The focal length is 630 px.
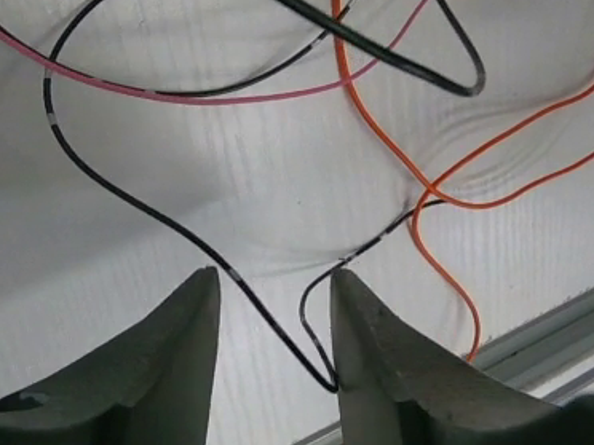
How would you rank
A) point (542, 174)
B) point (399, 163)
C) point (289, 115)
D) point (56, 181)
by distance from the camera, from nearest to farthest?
point (56, 181) → point (289, 115) → point (399, 163) → point (542, 174)

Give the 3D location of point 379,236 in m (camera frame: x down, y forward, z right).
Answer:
(0.005, 0.208, 0.026)

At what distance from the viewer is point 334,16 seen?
16.9 centimetres

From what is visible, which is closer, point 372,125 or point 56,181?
point 56,181

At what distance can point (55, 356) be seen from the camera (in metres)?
0.168

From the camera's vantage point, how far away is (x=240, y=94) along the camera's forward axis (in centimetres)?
16.5

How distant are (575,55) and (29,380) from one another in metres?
0.206

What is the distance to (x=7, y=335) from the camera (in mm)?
159

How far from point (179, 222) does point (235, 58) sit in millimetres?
47

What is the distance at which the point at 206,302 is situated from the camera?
12.0 centimetres

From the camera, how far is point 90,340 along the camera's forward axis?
0.171 m

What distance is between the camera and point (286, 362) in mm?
210

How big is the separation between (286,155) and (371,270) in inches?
2.22

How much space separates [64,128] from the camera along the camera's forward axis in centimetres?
14.6

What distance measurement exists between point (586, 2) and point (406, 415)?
0.196 m

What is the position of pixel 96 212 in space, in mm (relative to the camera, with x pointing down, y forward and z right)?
(-2, 158, -53)

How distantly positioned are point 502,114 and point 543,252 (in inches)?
2.78

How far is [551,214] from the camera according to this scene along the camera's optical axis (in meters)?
0.247

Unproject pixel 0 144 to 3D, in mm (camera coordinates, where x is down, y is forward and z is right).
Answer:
(-18, 141, -70)

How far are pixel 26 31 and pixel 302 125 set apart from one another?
0.076 m

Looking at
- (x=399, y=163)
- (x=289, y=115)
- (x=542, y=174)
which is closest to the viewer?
(x=289, y=115)

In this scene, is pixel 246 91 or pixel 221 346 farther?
pixel 221 346

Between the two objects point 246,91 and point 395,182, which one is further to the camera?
point 395,182
